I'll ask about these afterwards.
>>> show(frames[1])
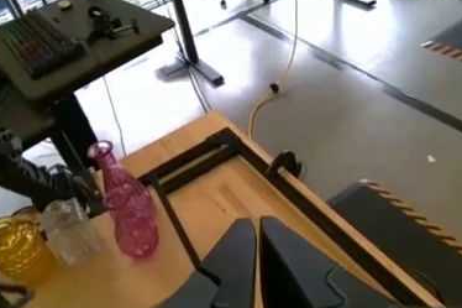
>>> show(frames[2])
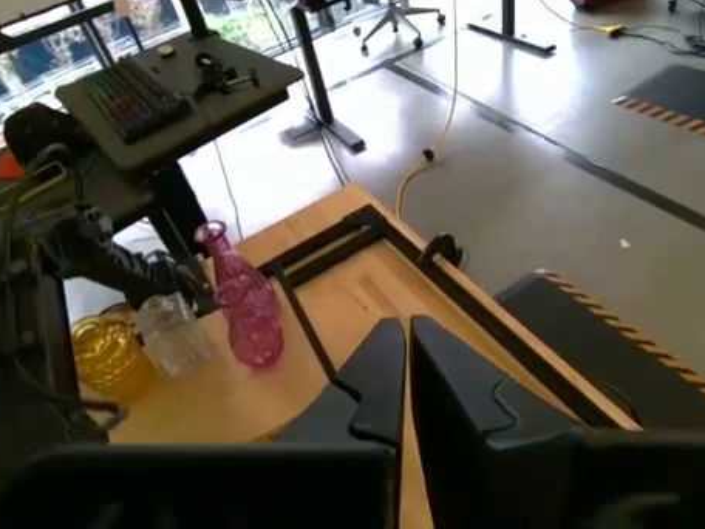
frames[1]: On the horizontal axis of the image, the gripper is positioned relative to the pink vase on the right.
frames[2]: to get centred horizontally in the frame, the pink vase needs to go right.
